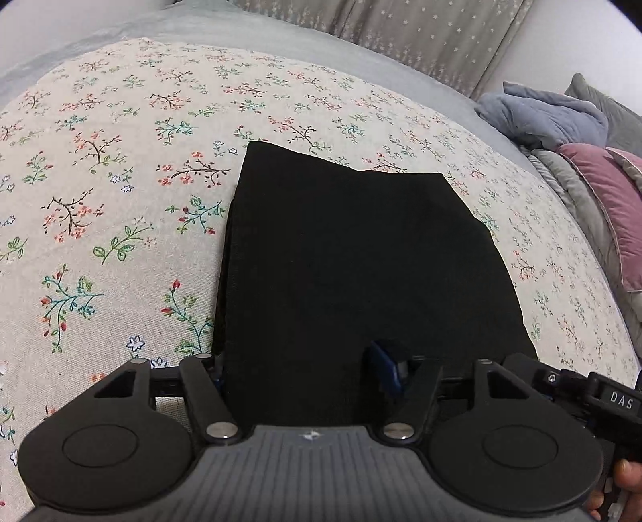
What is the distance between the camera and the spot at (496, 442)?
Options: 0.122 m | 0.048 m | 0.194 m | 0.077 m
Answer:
0.048 m
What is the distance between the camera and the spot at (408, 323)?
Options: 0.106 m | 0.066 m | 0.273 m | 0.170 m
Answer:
0.170 m
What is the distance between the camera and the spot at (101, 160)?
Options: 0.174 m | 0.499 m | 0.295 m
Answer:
0.174 m
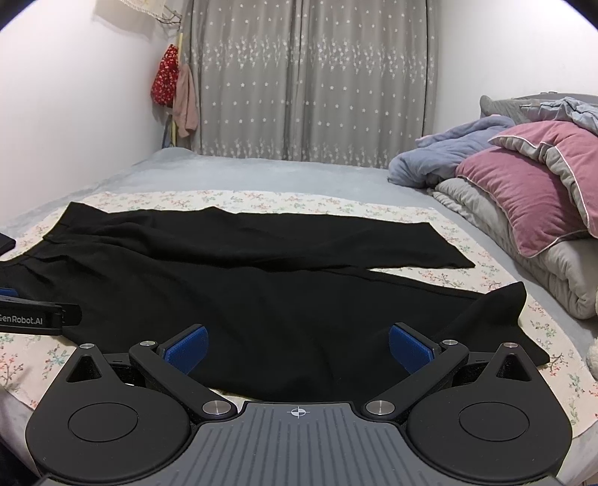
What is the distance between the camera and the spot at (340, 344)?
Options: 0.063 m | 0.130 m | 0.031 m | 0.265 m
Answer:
0.265 m
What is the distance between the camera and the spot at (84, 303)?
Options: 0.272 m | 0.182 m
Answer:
0.272 m
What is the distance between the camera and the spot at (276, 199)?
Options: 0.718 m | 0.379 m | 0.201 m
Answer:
0.718 m
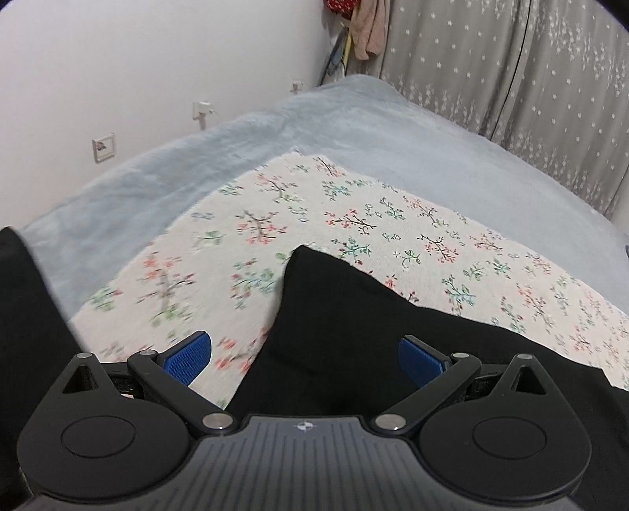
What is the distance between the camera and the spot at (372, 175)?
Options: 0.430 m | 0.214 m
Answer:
0.430 m
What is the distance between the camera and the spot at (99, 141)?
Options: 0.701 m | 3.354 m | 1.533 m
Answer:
0.701 m
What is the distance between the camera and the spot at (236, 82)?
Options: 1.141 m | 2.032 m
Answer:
1.141 m
